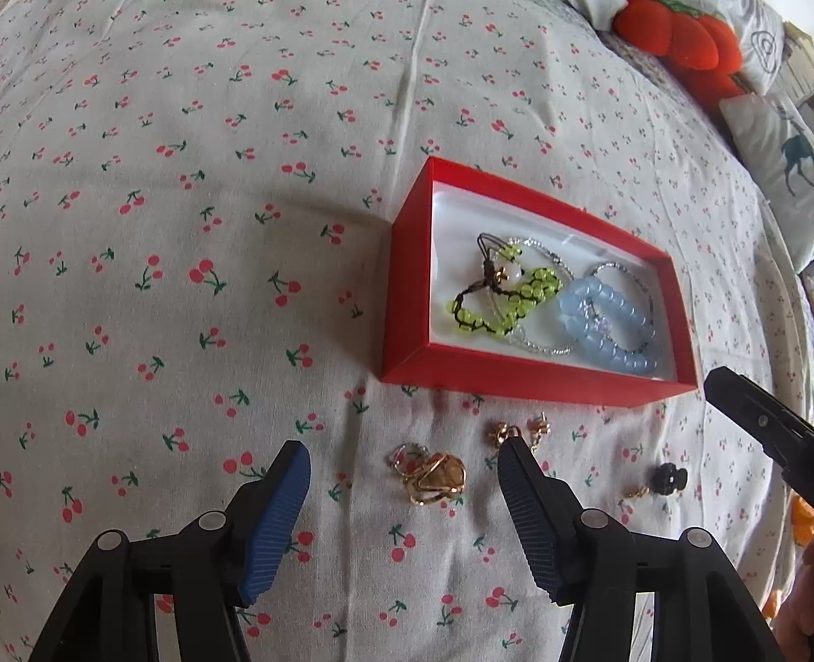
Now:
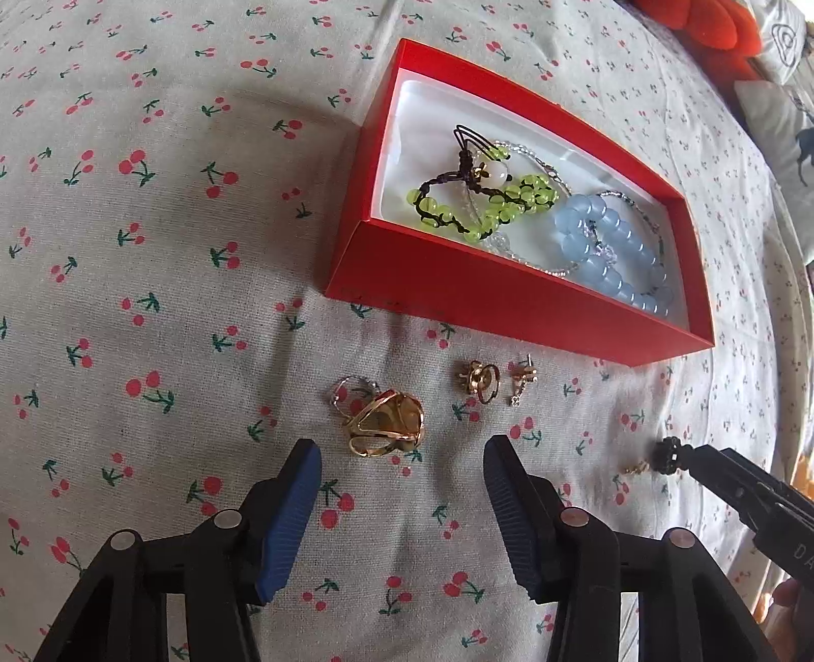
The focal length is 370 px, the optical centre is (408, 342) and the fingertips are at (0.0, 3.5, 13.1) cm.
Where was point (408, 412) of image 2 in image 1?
[451, 467]
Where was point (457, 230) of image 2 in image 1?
[486, 331]
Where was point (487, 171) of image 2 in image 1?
[505, 274]
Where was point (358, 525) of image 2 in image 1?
[419, 557]
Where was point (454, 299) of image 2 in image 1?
[484, 380]
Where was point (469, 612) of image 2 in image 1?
[507, 619]
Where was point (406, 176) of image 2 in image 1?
[443, 284]
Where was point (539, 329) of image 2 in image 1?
[550, 393]
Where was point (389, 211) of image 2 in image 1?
[434, 320]
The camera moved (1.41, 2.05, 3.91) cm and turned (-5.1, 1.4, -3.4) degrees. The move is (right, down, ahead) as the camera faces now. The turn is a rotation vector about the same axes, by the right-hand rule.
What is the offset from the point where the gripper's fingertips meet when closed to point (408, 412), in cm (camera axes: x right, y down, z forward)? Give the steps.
Same point in image 1: (451, 467)
Lens distortion: too large to triangulate
Depth by eye ≈ 13.5 cm
Right of the camera = (x − centre x) × depth ÷ focal length = (408 − 408) × 13.5 ÷ 370 = 0.0 cm
Down from the camera = (y − centre y) × depth ÷ focal length = (412 − 342) × 13.5 ÷ 370 = 2.6 cm
Offset = (right, down, depth) − fingertips = (0.0, 2.6, 13.5) − (0.0, 3.5, 13.1) = (0.0, -0.9, 0.4) cm
Between the fingers? maybe
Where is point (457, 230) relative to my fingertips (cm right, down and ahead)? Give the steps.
Same point in image 1: (486, 331)
Lens distortion: small
Without the rotation = (486, 331) rotated by (5.1, -1.4, 3.4) degrees = (479, 302)
Shift in y = 302 − 230 = 72 px
Pixels from centre = 302 − 342 = -40 px
Depth = (focal length × move down − pixels from centre × move ahead) ÷ shift = (370 × 2.05 − (-40) × 3.91) ÷ 72 = (758.5 − (-156.4)) ÷ 72 = 914.9 ÷ 72 = 12.7 cm
Right of the camera ≈ 1.8 cm
Down from the camera ≈ -4.0 cm
Offset = (right, down, depth) − fingertips = (1.8, -4.0, 12.7) − (0.0, 3.5, 13.1) = (1.8, -7.5, -0.4) cm
Between the fingers? no
